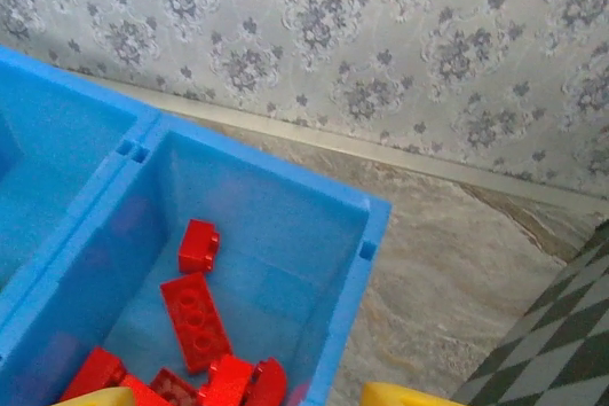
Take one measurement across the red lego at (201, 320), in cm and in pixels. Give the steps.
Actual size ≈ 3.1 cm
Edges: (175, 330), (217, 315)
Size in the image = √((217 − 175)² + (330 − 315)²) = 45 px
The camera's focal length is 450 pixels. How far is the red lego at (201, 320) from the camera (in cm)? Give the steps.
Distance = focal length × actual size ÷ size in the image = 450 × 3.1 ÷ 45 = 31.0 cm
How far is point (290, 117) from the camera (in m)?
0.454
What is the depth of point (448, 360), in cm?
33.4
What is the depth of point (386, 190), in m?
0.406
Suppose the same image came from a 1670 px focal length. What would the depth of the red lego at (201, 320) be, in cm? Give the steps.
Distance = focal length × actual size ÷ size in the image = 1670 × 3.1 ÷ 45 = 115.0 cm
